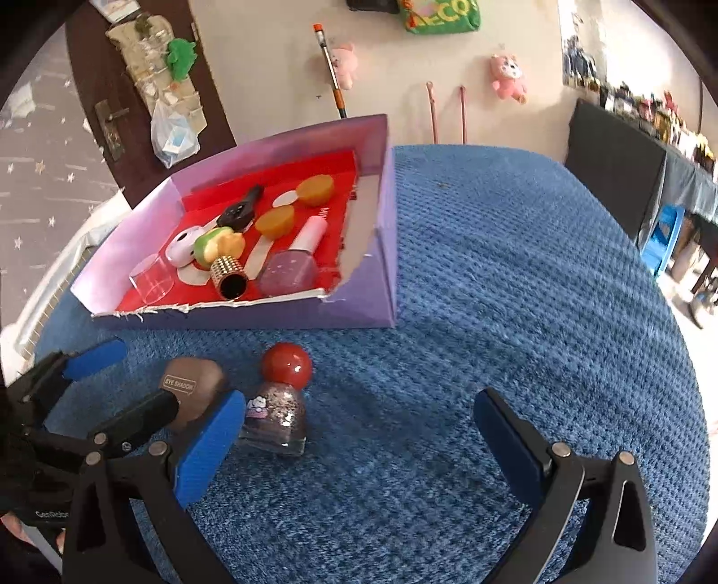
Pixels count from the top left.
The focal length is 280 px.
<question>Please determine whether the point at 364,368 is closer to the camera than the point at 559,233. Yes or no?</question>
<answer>Yes</answer>
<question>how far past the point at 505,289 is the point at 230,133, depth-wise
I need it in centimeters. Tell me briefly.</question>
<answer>100.5 cm farther.</answer>
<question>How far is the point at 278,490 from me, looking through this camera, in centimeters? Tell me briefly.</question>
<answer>About 10.7 cm.</answer>
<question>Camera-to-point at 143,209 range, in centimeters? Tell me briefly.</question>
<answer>25.9 cm, roughly.</answer>
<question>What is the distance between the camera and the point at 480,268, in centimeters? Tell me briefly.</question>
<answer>About 17.0 cm.</answer>
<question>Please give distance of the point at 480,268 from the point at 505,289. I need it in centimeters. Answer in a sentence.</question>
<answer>That's roughly 2.3 cm.</answer>
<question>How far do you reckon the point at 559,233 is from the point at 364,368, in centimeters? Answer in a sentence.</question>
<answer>The distance is about 19.3 cm.</answer>
